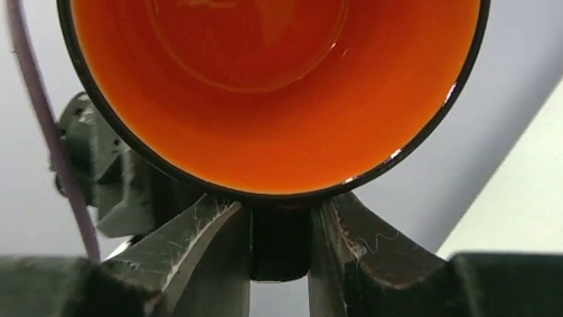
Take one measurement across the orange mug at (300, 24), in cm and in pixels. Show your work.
Real size ≈ 8.7 cm
Edge pixels: (62, 24), (484, 24)
Apparent size = 484 − 62 = 422 px
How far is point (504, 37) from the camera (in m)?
0.827
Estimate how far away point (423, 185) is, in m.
0.806
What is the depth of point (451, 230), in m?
0.813
